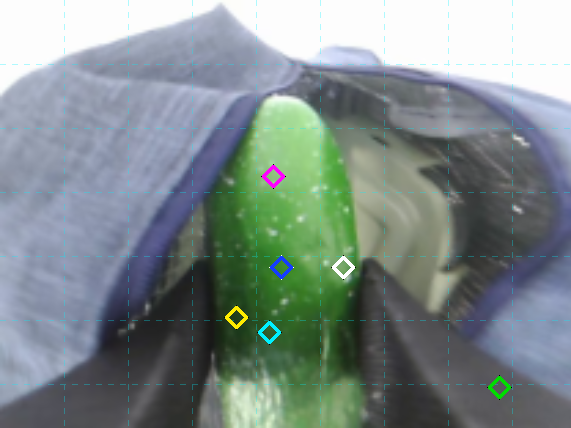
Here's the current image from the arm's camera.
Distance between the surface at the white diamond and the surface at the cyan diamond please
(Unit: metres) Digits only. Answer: 0.022
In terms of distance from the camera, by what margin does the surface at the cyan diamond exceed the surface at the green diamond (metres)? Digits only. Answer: 0.034
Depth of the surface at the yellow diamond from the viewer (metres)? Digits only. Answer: 0.100
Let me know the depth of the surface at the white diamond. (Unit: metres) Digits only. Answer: 0.100
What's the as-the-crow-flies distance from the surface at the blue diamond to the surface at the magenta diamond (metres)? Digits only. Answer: 0.020
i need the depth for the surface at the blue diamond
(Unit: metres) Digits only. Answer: 0.097
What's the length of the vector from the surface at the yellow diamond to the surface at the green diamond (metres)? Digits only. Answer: 0.055
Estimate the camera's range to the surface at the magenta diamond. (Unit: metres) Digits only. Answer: 0.097
